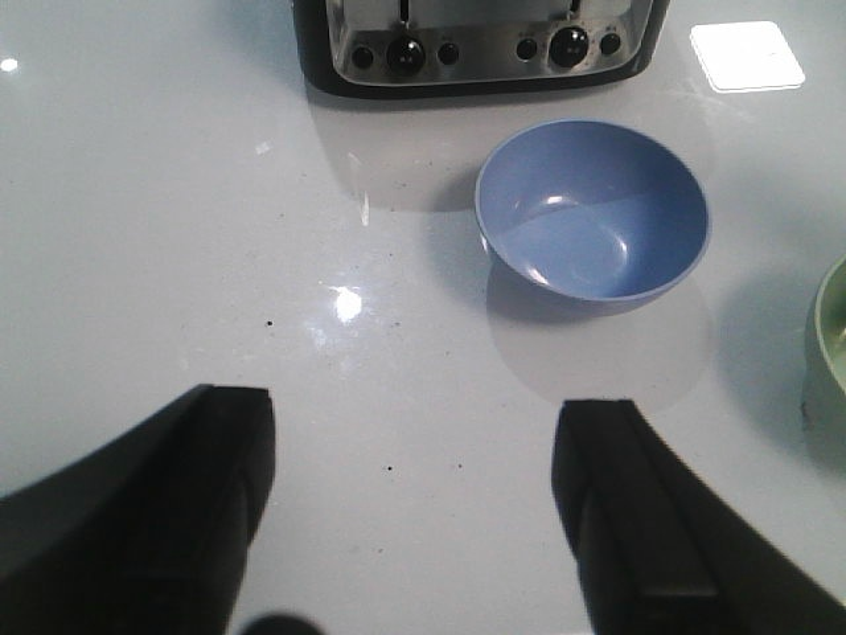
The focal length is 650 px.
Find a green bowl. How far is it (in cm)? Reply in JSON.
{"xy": [824, 393], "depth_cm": 33.2}
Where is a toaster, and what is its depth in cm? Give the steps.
Position in the image: (380, 49)
Endpoints: (299, 48), (653, 48)
Span in the image = 653 - 299 = 354 px
Physical span: about 25.2 cm
Depth = focal length * physical span / span in the image = 650 * 25.2 / 354 = 46.3 cm
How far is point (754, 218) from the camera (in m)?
0.437
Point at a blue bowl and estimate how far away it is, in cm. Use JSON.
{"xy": [588, 208], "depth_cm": 43.1}
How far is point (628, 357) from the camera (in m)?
0.383
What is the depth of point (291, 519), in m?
0.334
